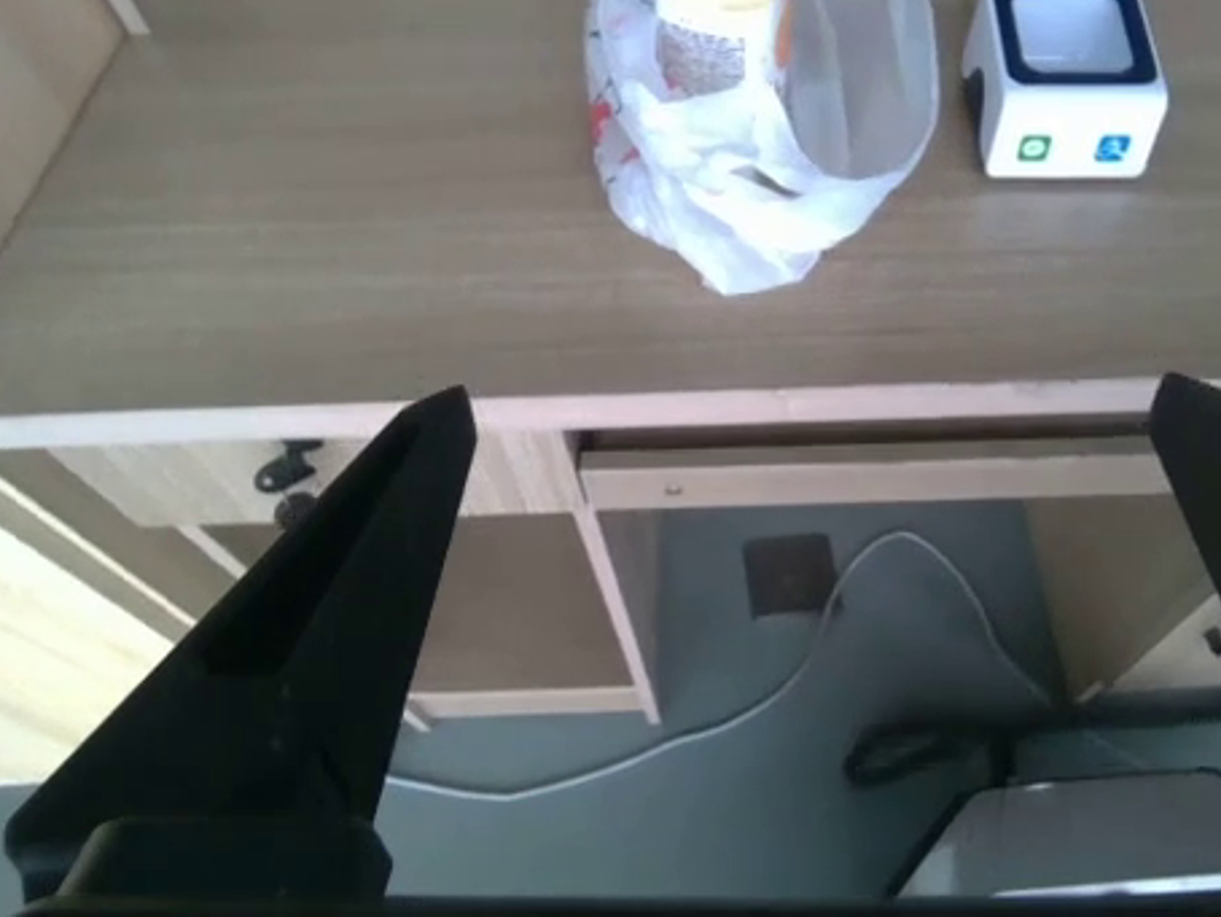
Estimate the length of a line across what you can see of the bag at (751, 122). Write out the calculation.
True span ~ 19.1 cm
Edge pixels: (593, 122), (934, 122)
Span in the image = 934 - 593 = 341 px
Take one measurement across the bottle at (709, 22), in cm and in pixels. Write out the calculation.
True span ~ 6.2 cm
Edge pixels: (660, 22), (789, 22)
Span in the image = 789 - 660 = 129 px
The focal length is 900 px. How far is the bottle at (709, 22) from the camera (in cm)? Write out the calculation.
Distance = focal length * true span / span in the image = 900 * 6.2 / 129 = 43.3 cm
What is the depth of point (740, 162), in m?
0.38
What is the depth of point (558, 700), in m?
1.01
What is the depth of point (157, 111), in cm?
56.8
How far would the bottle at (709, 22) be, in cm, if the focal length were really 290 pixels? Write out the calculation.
Distance = focal length * true span / span in the image = 290 * 6.2 / 129 = 13.9 cm
